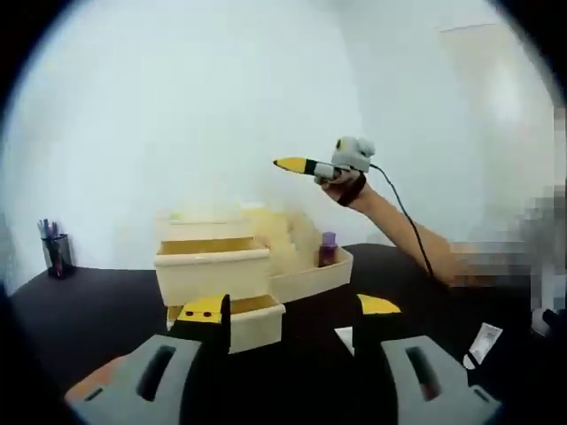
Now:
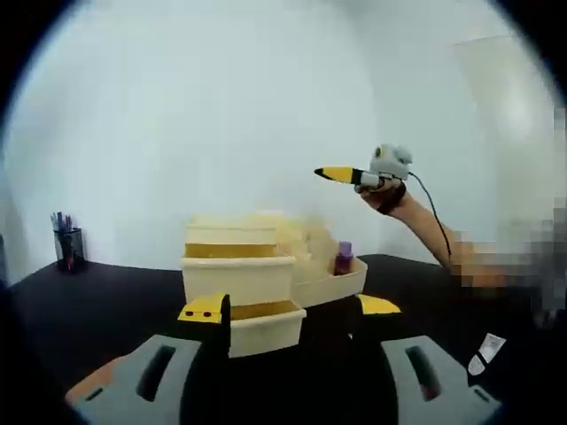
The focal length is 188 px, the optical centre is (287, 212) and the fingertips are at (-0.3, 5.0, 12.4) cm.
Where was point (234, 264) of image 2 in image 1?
[208, 260]
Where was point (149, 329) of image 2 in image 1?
[137, 330]
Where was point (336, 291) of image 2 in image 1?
[320, 284]
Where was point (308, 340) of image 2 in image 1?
[290, 338]
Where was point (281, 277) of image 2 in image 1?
[257, 271]
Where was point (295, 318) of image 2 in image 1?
[274, 314]
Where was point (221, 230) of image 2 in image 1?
[194, 225]
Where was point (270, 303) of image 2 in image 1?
[248, 298]
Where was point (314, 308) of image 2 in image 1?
[295, 302]
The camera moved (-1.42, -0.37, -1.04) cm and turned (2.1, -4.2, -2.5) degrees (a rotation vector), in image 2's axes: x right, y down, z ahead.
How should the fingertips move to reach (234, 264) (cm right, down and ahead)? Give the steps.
Match in image 1: (208, 260)
Lens distortion: too large to triangulate
Depth by eye ~ 18.2 cm
Right of the camera ~ -5.4 cm
Down from the camera ~ 5.3 cm
Offset = (right, down, depth) - fingertips = (-5.4, 5.3, 18.2) - (-0.3, 5.0, 12.4) = (-5.1, 0.3, 5.8) cm
Between the fingers? no
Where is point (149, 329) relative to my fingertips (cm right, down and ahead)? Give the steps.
Match in image 1: (137, 330)
Lens distortion: too large to triangulate
Depth by eye ~ 16.3 cm
Right of the camera ~ -18.6 cm
Down from the camera ~ 15.8 cm
Offset = (right, down, depth) - fingertips = (-18.6, 15.8, 16.3) - (-0.3, 5.0, 12.4) = (-18.3, 10.8, 3.9) cm
Between the fingers? no
